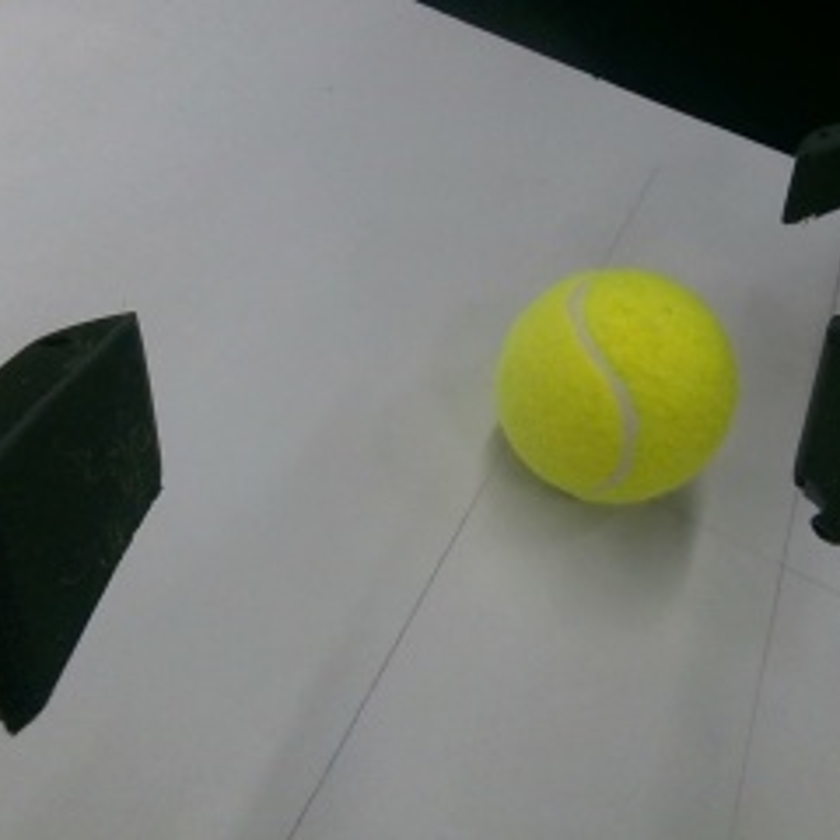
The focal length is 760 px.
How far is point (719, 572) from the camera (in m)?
0.228
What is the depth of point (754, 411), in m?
0.274
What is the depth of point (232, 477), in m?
0.216
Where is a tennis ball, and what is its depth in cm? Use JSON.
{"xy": [617, 379], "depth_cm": 18.8}
